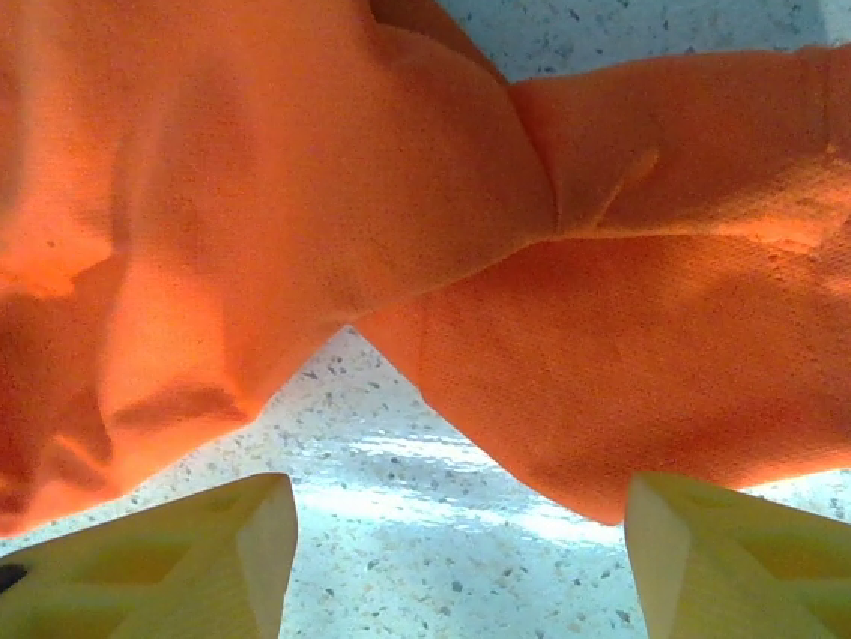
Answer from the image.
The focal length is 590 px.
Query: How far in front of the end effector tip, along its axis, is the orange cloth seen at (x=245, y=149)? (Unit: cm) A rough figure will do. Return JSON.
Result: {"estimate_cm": 8}
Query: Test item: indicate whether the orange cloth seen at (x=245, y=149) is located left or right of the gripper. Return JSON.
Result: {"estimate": "left"}
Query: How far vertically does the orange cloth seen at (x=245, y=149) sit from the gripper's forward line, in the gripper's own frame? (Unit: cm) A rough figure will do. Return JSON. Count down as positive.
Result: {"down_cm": -4}
